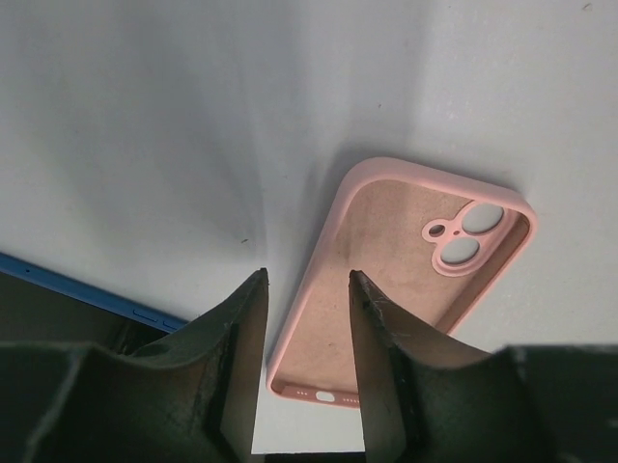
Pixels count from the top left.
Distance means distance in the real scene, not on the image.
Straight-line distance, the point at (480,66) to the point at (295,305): 11.7 centimeters.
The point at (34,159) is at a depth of 12.6 centimeters.
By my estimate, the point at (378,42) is 10.7 centimeters from the camera.
